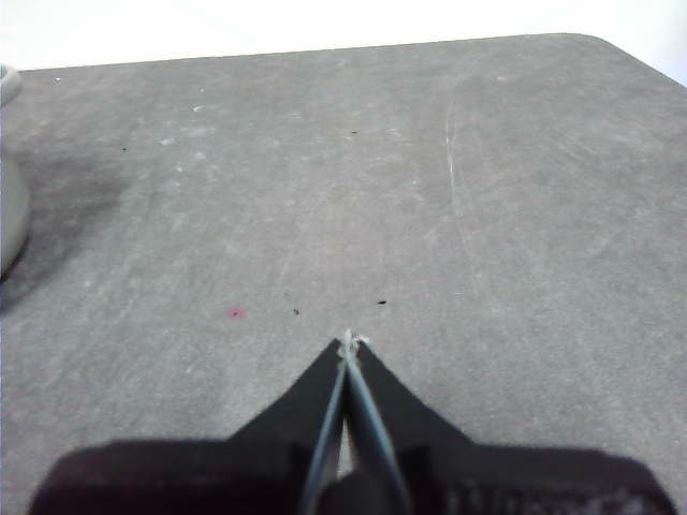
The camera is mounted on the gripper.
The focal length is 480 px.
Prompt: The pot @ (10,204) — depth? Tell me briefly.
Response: The pot @ (10,204) sits 0.304 m from the camera.

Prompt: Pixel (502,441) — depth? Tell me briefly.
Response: Pixel (502,441) sits 0.221 m from the camera.

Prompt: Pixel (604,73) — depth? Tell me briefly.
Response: Pixel (604,73) sits 0.577 m from the camera.

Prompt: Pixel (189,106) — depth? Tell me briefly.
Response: Pixel (189,106) sits 0.547 m from the camera.

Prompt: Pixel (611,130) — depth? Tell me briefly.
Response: Pixel (611,130) sits 0.460 m from the camera.

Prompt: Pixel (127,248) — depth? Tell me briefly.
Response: Pixel (127,248) sits 0.345 m from the camera.

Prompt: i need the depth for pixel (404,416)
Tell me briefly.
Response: The z-distance from the camera to pixel (404,416) is 0.087 m.

